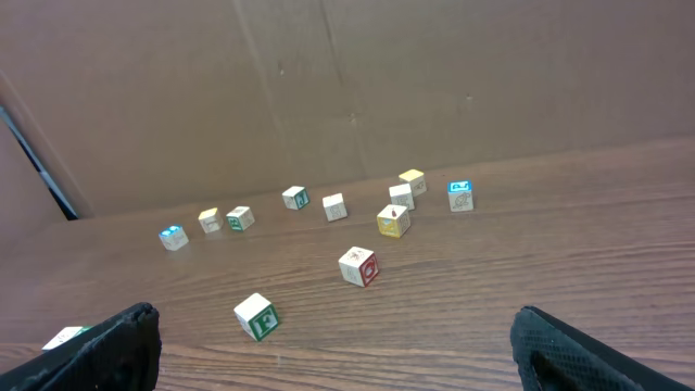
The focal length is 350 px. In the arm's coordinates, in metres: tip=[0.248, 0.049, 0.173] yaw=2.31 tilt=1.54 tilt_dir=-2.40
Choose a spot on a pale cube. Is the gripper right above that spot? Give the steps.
Pale cube: pixel (256, 314)
Where the gripper would land: below the picture
Error right in the picture ≈ -0.132 m
Error up in the picture ≈ 0.189 m
Picture right, in the arm's axes = (cos(yaw), sin(yaw)) = (cos(2.31), sin(2.31)) = (-0.674, 0.739)
Picture up, in the arm's axes = (-sin(yaw), cos(yaw)) = (-0.739, -0.674)
Move = error right × picture right + error up × picture up = -0.132 × (-0.674, 0.739) + 0.189 × (-0.739, -0.674) = (-0.051, -0.225) m
New position = tip + move = (0.248, 0.049) + (-0.051, -0.225) = (0.197, -0.176) m
Distance to move = √((-0.051)² + (-0.225)²) = 0.231 m
Lined up (within 0.02 m)? 0.231 ≥ 0.02, so no
